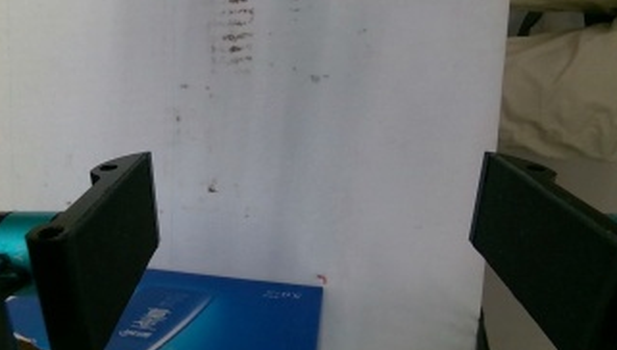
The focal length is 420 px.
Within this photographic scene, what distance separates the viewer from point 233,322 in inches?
12.90

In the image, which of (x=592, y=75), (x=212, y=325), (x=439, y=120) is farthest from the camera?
(x=592, y=75)

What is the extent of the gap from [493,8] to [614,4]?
262 millimetres

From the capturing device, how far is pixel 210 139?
0.398 meters

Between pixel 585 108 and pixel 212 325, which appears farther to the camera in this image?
pixel 585 108

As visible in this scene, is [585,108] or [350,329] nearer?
[350,329]

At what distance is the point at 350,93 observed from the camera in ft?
1.262

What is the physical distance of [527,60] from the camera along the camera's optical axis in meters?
0.499

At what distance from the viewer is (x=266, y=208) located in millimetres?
401

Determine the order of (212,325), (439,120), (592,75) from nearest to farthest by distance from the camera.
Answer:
(212,325) < (439,120) < (592,75)

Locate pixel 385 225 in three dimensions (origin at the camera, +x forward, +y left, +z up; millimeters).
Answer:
(395, -71, -47)

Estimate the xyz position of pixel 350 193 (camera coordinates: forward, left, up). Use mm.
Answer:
(394, -39, -17)

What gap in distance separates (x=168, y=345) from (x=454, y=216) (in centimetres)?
26.5

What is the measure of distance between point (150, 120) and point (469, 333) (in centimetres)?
36.5

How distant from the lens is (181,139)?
40.0 cm

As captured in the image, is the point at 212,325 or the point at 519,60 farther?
the point at 519,60

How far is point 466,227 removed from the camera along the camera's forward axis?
0.391 metres

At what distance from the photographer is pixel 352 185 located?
15.49 inches

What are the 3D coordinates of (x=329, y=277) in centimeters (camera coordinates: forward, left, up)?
(40.4, -1.9, -9.8)

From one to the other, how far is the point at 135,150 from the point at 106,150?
3.1 cm

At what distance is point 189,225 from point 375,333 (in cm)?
20.9

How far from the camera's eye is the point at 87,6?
0.392 metres

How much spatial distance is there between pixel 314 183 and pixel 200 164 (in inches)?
4.40
